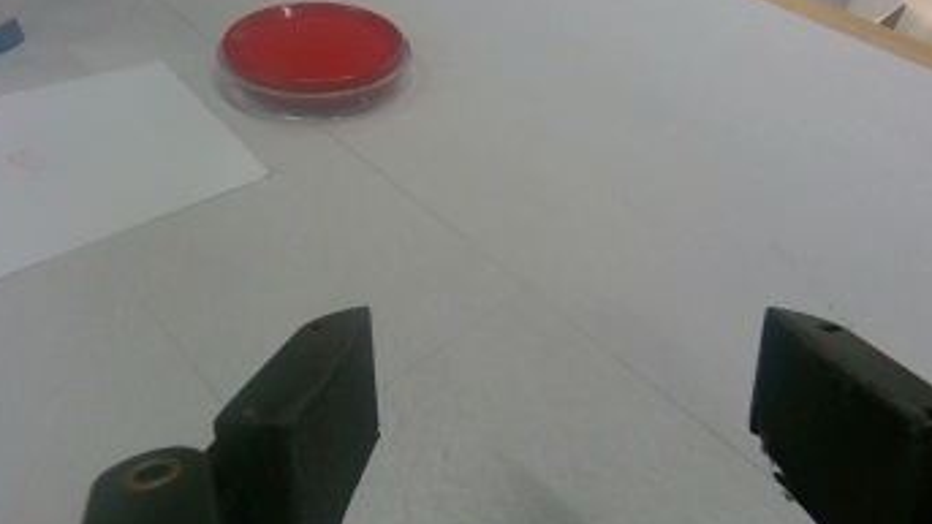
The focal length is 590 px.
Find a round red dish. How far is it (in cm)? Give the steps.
Position in the image: (316, 55)
Edges: (221, 57), (406, 57)
Apparent span = 406 - 221 = 185 px
Real span ≈ 7.4 cm
Distance from the camera = focal length × real span / apparent span = 590 × 7.4 / 185 = 23.6 cm
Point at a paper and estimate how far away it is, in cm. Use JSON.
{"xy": [74, 158], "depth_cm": 20.9}
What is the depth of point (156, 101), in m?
0.237
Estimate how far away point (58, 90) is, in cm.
23.5
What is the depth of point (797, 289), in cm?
20.3
